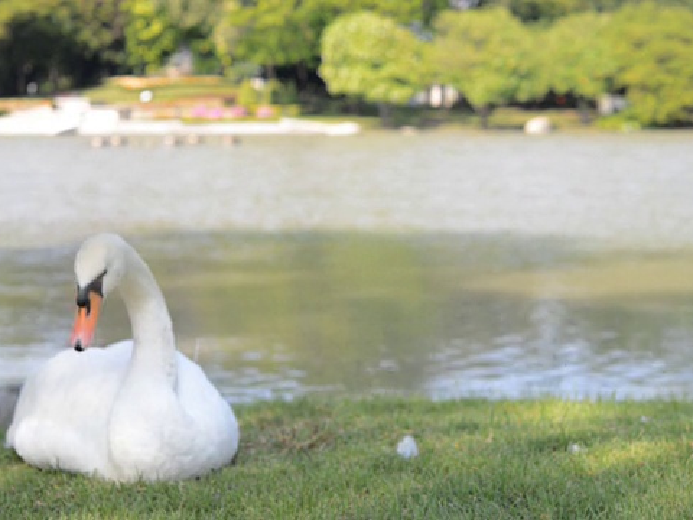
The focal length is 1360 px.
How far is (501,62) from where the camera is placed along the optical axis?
192ft

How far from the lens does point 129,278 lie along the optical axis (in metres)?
4.66

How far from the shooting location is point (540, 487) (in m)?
4.35

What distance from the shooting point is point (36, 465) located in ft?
16.5

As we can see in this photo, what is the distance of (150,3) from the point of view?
66700mm

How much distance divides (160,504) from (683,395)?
4.09 meters

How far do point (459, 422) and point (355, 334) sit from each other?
15.1ft

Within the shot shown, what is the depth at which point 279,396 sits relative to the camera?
7.71 m

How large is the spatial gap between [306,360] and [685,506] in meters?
5.51

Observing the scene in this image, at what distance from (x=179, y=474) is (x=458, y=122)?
2268 inches

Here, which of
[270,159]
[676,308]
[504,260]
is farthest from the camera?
[270,159]

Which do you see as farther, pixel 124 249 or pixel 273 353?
pixel 273 353

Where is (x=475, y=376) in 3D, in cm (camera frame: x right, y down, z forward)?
(85, 77, 893)

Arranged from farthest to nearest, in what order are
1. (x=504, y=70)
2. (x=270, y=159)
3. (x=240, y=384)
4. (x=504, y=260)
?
1. (x=504, y=70)
2. (x=270, y=159)
3. (x=504, y=260)
4. (x=240, y=384)

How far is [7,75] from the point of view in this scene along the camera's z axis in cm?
7172

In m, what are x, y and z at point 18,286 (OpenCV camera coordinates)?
(-3.17, 0.26, 13.07)

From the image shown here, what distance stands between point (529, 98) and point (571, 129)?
7569 millimetres

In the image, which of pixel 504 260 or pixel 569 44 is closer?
pixel 504 260

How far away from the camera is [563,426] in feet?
18.6

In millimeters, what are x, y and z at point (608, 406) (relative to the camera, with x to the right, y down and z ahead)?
(1251, 699, 6479)

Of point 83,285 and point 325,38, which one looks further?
point 325,38

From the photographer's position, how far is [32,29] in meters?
65.0

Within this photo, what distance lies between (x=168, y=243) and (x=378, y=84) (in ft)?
140
